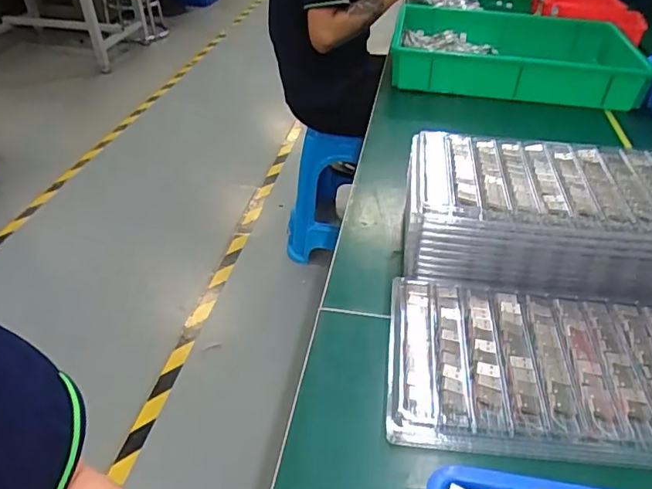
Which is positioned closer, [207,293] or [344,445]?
[344,445]

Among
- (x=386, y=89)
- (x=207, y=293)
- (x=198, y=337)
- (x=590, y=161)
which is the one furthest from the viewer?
(x=207, y=293)

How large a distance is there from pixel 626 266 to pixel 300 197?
1228 mm

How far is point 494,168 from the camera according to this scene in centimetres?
53.4

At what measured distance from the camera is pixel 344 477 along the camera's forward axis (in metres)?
0.37

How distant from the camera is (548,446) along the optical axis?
376mm

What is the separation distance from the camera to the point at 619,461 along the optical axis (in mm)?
367

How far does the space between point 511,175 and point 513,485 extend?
300mm

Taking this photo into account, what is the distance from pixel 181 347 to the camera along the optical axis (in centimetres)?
139.8

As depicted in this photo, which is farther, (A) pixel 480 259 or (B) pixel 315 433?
(A) pixel 480 259

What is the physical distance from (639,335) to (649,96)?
21.92 inches

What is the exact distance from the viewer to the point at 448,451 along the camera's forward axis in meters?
0.38

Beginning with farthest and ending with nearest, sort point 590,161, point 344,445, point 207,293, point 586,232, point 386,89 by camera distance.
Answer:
point 207,293 > point 386,89 > point 590,161 > point 586,232 > point 344,445

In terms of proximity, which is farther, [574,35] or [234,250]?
[234,250]

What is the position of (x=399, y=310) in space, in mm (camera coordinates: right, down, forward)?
(69, 62, 486)

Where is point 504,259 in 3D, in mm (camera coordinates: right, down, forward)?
(171, 14, 493)

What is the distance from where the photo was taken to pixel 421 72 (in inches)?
34.87

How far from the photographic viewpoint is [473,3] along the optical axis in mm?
1321

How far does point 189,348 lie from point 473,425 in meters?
1.13

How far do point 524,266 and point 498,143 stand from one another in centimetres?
14.9

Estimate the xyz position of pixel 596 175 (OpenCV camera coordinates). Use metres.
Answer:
(0.278, -0.071, 0.521)

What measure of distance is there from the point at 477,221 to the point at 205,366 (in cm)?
119.4

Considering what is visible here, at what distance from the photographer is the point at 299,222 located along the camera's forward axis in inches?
67.00
